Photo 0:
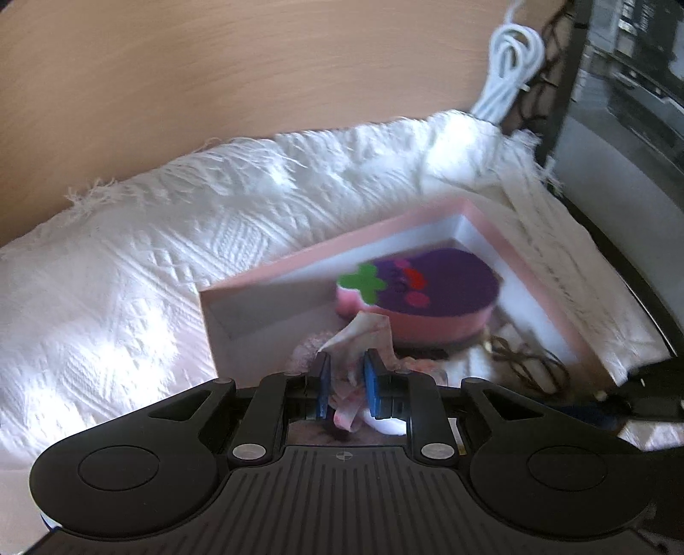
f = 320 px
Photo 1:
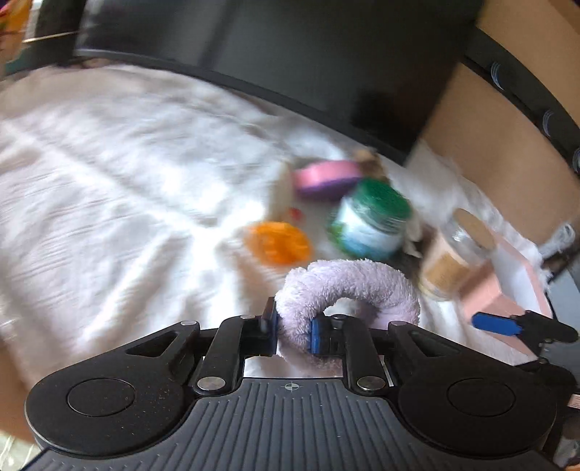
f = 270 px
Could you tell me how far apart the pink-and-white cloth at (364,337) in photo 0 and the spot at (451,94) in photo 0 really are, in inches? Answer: roughly 10.9 inches
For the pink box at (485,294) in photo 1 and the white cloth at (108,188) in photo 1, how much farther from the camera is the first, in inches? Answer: roughly 2.1 inches
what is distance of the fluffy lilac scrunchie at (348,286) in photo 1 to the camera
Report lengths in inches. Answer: roughly 4.7 inches
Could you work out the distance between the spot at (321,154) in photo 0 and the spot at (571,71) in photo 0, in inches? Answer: roughly 10.4 inches
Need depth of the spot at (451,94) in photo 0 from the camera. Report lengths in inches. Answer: roughly 11.0 inches
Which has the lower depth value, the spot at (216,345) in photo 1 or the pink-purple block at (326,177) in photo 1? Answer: the spot at (216,345) in photo 1
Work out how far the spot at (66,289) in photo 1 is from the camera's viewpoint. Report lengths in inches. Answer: roughly 6.3 inches
